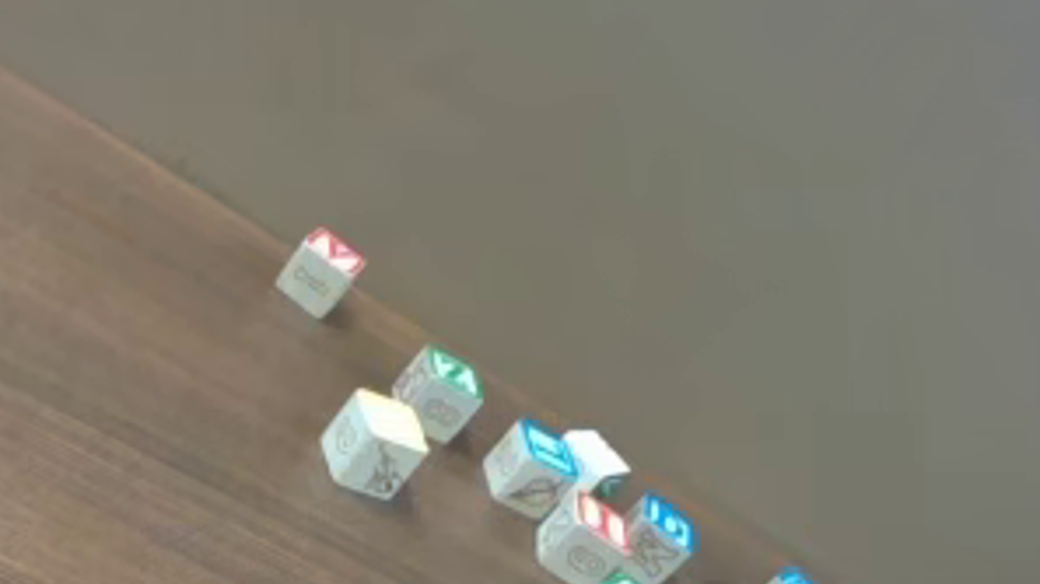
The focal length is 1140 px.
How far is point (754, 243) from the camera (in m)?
0.62
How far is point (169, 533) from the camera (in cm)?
38.1
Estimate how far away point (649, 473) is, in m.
0.67
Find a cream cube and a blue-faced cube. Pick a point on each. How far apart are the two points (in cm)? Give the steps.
Cream cube: pixel (586, 533), depth ≈ 50.4 cm
Blue-faced cube: pixel (530, 473), depth ≈ 53.0 cm
Offset in the image plane ≈ 3.2 cm
Depth offset = 53.0 − 50.4 = 2.6 cm
Straight-line distance = √(offset in the image plane² + depth offset²) = √(3.2² + 2.6²) = 4.1 cm
